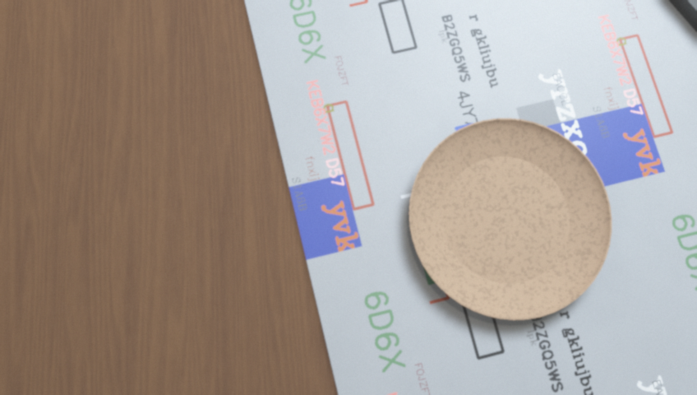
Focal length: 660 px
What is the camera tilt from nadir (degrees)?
about 11°

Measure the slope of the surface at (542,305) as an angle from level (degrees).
about 30°

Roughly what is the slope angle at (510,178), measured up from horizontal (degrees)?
about 0°

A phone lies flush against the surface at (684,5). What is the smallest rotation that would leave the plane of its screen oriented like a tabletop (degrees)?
about 90°

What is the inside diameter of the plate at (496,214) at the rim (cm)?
about 15 cm

